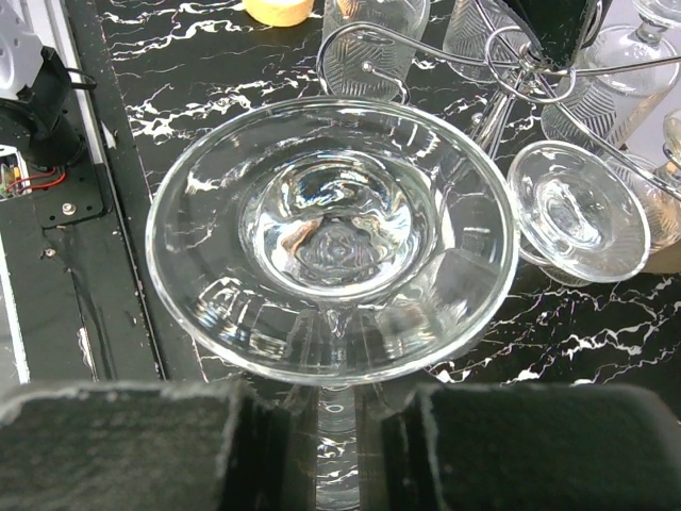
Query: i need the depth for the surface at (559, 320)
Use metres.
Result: ~0.543 metres
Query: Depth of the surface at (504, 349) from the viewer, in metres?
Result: ~0.519 metres
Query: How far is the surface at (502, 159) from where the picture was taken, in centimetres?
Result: ~61.4 centimetres
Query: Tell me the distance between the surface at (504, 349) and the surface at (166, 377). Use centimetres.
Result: ~40.1 centimetres
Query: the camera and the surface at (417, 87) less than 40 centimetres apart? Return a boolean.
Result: false
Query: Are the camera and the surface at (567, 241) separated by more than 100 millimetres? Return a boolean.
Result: true
